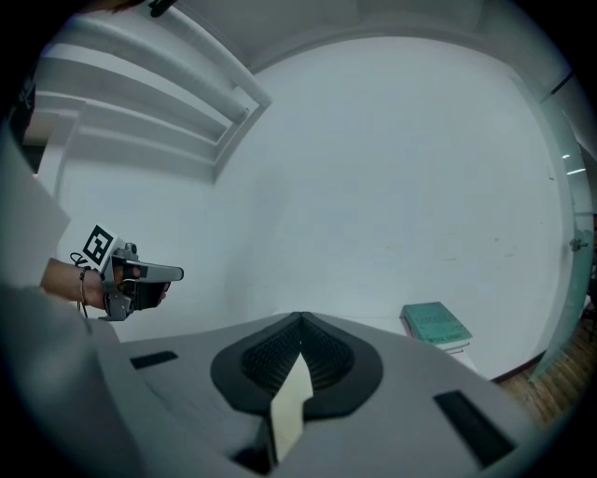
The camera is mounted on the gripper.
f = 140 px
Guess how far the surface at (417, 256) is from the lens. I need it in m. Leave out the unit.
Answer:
0.478
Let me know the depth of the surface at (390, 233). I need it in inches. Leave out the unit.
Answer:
20.4
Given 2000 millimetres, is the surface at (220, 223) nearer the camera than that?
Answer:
yes
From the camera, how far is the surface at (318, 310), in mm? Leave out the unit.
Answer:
657
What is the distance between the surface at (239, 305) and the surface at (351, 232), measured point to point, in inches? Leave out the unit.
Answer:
33.7
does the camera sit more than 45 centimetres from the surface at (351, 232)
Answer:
yes
